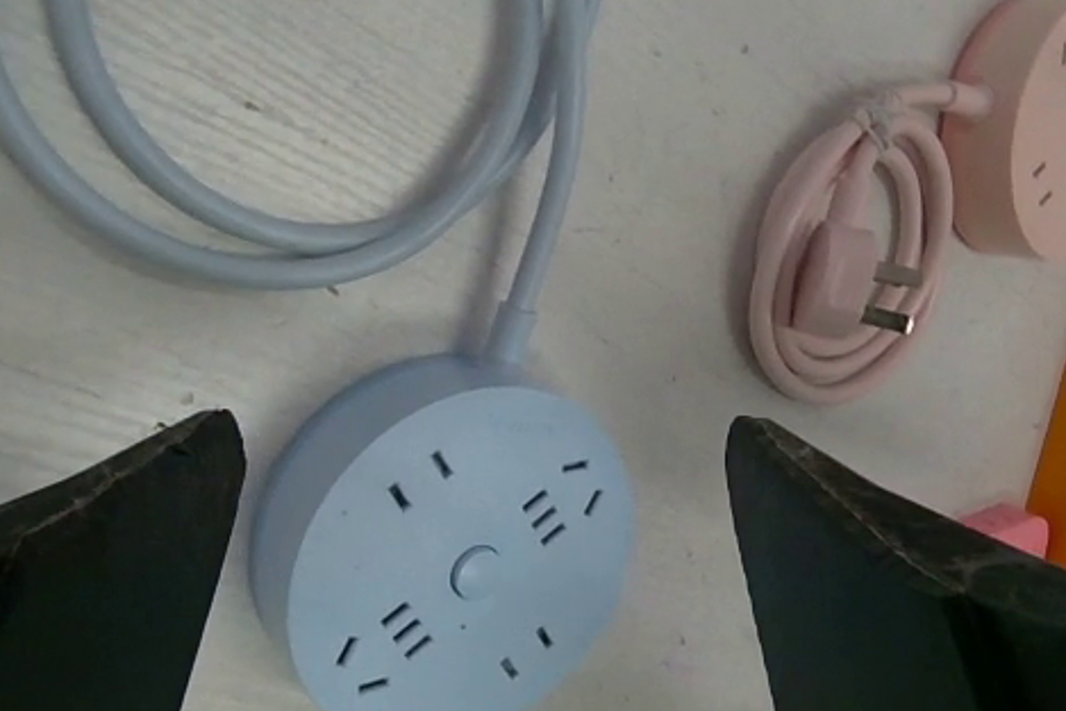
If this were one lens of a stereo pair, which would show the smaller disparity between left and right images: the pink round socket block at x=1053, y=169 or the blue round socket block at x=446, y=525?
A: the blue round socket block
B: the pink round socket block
B
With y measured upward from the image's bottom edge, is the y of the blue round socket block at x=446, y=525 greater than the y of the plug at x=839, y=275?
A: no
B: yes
A
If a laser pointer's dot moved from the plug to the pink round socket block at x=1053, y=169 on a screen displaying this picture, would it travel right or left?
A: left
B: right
B
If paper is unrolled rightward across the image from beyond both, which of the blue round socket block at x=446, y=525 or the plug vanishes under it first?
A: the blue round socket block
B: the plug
A
